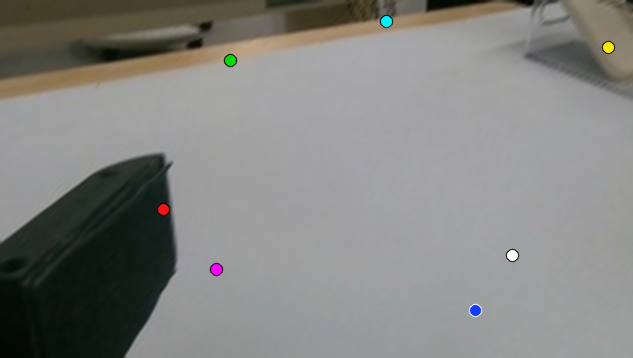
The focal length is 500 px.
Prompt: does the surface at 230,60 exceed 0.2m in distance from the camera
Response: yes

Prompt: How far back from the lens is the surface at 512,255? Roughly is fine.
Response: 0.24m

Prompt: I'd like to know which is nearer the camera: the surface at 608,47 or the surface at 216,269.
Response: the surface at 216,269

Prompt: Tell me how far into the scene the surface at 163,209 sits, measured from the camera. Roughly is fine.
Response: 0.09m

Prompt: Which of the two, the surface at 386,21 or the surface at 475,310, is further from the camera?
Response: the surface at 386,21

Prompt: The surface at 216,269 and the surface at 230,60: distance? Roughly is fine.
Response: 0.26m

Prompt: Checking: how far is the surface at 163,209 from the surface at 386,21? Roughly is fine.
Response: 0.56m

